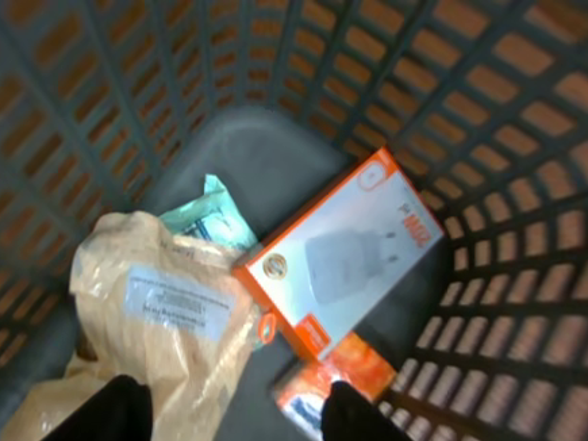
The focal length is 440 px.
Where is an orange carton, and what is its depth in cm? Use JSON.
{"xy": [329, 265], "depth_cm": 28.5}
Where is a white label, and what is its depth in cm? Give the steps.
Location: (175, 303)
Edge pixels: (127, 288), (228, 317)
Size in pixels = √((228 − 127)² + (317 − 288)²) = 105 px
Real size ≈ 6.7 cm
Depth = focal length × real size / size in pixels = 440 × 6.7 / 105 = 28.1 cm
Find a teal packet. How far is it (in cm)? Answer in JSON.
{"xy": [208, 218], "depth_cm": 32.0}
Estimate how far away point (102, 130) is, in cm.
23.8
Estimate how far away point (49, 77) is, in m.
0.18
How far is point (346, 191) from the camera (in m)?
0.30
